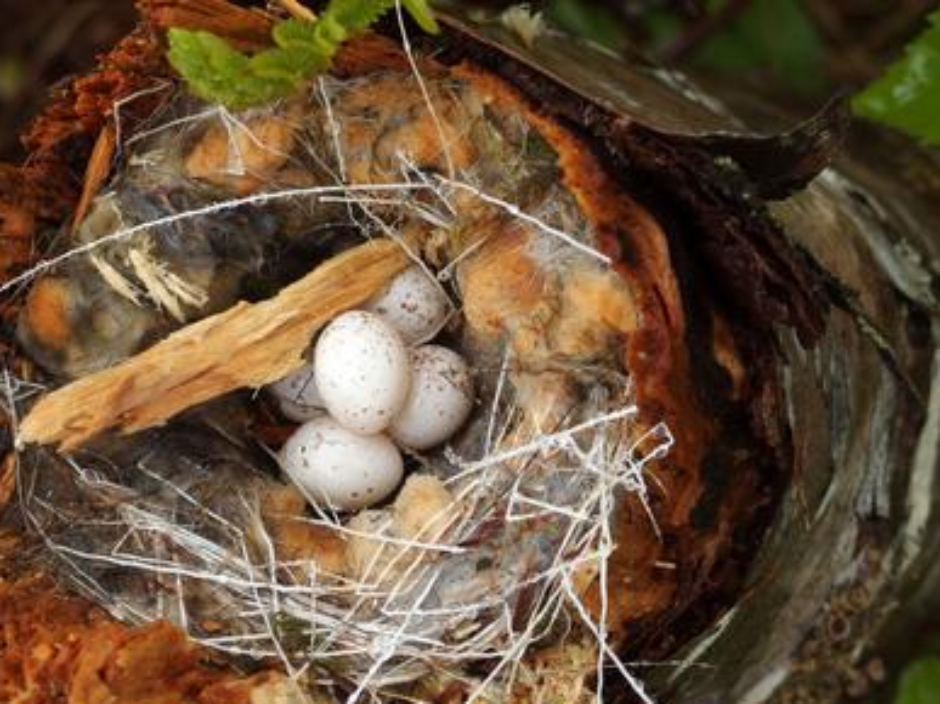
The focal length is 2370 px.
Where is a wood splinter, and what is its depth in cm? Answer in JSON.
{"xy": [212, 353], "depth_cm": 29.6}
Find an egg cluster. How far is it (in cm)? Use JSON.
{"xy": [372, 396], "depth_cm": 30.3}
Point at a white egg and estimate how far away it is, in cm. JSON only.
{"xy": [341, 464], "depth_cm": 30.6}
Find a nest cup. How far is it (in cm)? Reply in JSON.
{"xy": [457, 511], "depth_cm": 28.8}
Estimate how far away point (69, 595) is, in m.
0.293
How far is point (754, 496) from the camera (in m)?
0.284
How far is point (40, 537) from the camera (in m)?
0.300
